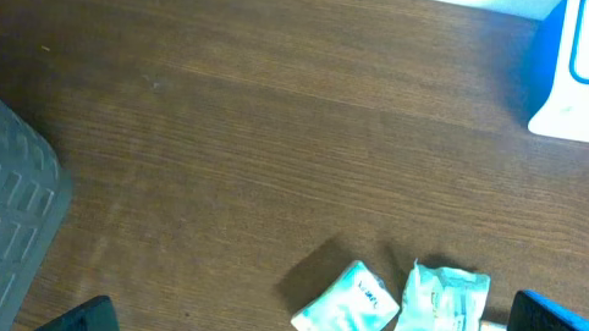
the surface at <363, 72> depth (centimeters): 41.7
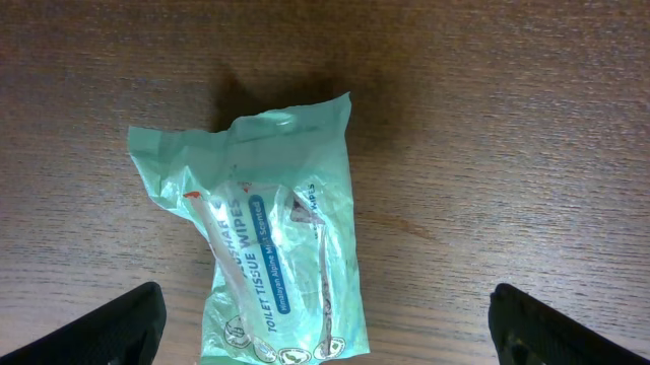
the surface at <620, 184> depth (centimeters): 12.3
